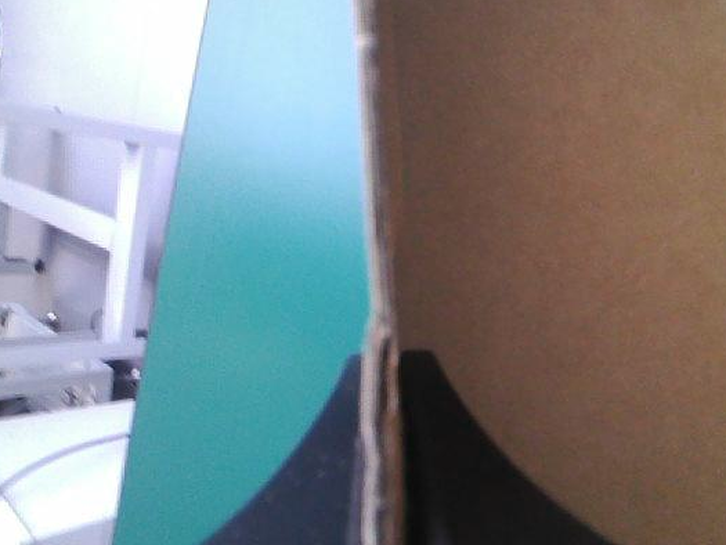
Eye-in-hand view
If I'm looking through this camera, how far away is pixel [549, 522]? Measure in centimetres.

7.0 cm

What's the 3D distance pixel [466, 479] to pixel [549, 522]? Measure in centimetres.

1.1 cm

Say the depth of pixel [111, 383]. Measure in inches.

64.1 in

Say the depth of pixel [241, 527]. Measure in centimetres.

7.1 cm

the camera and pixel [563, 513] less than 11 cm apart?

Yes

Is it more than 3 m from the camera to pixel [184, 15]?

No

